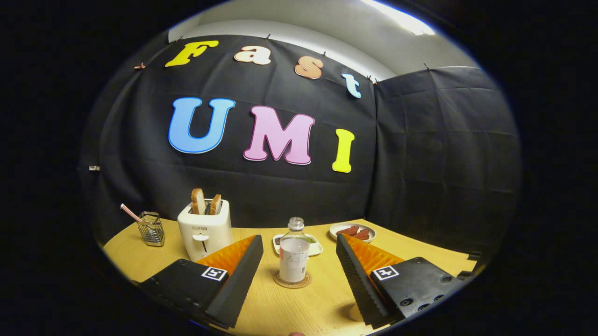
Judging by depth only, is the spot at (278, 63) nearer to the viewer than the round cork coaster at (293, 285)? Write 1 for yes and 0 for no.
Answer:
0
